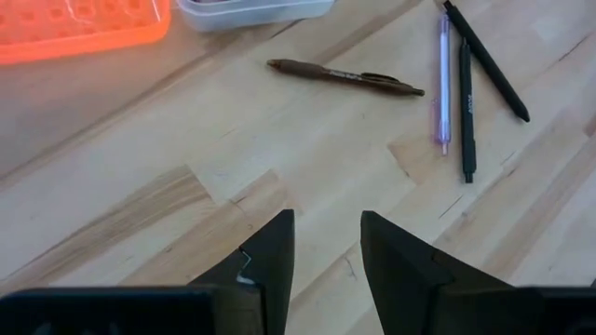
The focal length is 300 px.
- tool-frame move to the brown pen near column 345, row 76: 28 mm to the right, then 42 mm up, then 181 mm forward
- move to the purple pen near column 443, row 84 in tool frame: 126 mm to the right, then 35 mm up, then 202 mm forward
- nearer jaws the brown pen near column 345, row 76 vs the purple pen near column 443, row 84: the brown pen
